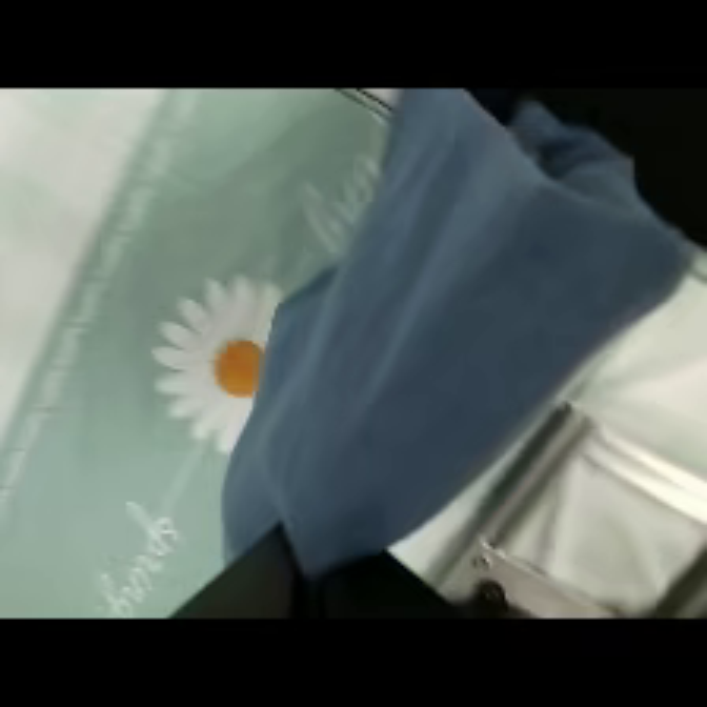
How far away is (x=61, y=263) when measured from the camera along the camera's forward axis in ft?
1.70

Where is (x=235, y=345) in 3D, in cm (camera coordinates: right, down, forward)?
(-5.0, -3.3, 49.9)

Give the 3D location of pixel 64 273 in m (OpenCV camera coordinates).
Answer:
(-0.174, -0.086, 0.519)

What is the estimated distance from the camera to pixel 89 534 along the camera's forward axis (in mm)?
550

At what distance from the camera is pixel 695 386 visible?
1.460 feet

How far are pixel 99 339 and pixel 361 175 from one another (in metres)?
0.22

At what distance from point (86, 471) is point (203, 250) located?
18.9 cm

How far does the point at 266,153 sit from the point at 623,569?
36.2cm

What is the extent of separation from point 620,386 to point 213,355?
267 millimetres

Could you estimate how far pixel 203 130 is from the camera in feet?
1.60

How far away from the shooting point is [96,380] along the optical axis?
1.731ft

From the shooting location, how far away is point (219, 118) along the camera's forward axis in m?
0.48

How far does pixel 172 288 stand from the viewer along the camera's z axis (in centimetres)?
50.3

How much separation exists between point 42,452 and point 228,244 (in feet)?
0.70

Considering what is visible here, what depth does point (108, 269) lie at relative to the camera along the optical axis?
0.51 meters

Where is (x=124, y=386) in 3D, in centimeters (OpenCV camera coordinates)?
(-13.2, -0.4, 52.3)

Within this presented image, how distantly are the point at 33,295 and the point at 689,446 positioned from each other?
0.46 meters

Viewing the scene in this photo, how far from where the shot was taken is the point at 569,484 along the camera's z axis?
0.47 m
